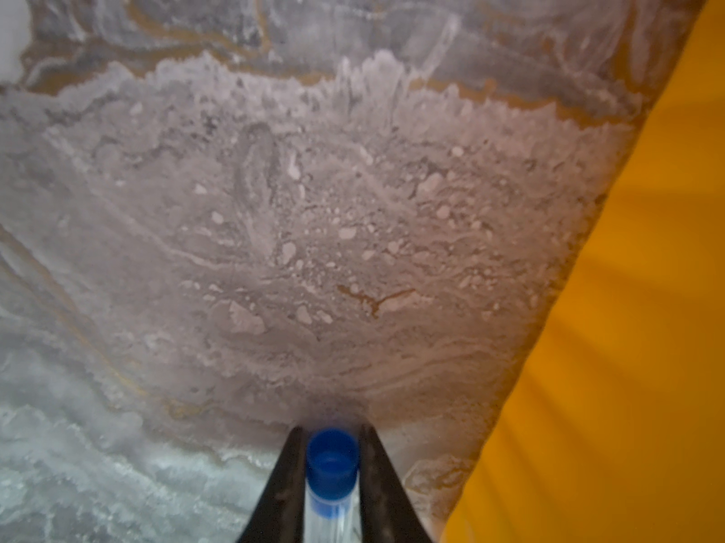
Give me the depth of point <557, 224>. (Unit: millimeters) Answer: Close to 84 millimeters.
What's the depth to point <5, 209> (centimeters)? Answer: 6.0 centimeters or so.
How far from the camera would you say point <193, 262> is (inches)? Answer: Maybe 2.8 inches.
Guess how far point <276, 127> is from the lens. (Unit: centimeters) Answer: Roughly 6.5 centimeters from the viewpoint.
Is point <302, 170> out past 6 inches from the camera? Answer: no
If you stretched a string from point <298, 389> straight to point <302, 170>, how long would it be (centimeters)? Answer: It comes to 5.8 centimeters.
